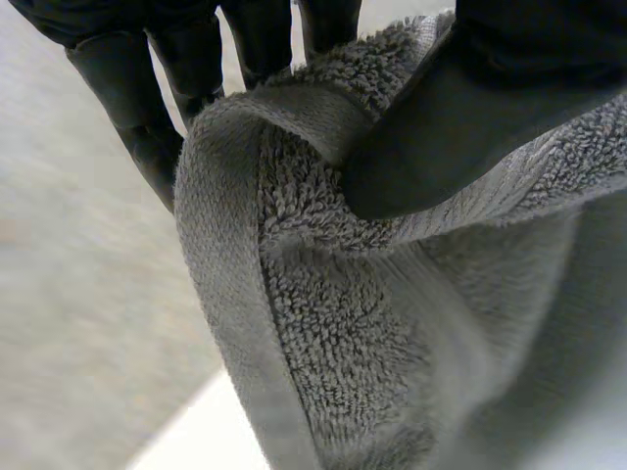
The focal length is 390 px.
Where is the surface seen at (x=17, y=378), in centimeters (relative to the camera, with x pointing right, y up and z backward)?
(-44.4, -21.0, -56.9)

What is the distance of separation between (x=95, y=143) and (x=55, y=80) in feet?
0.365

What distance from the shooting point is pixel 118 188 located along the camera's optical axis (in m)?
0.642

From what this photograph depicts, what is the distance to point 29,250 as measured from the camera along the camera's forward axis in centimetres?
58.5

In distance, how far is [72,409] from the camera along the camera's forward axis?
1.955 feet

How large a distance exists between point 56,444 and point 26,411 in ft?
0.220

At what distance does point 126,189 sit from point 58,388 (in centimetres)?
33.0

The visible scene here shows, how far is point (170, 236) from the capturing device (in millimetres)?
675

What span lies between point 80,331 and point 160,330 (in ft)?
0.390

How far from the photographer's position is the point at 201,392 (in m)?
0.665

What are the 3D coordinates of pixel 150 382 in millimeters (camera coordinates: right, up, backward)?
(-277, -244, -646)

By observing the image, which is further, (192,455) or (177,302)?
(177,302)

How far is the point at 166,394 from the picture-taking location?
65.5 centimetres

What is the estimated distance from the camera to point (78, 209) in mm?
616

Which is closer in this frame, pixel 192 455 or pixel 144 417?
pixel 192 455

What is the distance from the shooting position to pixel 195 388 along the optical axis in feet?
2.214

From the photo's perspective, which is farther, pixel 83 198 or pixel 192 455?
pixel 83 198
